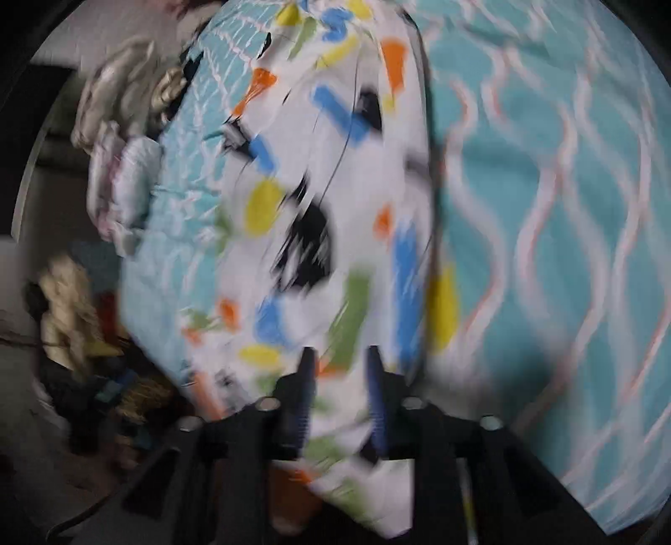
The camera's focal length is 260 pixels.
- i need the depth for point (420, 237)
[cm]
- 17.3 centimetres
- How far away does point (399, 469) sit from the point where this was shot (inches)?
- 7.2 inches
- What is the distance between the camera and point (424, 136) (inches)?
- 6.5 inches
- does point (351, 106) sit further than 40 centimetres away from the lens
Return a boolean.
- False
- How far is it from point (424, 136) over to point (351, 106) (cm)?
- 7.9 centimetres
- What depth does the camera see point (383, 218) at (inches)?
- 7.3 inches
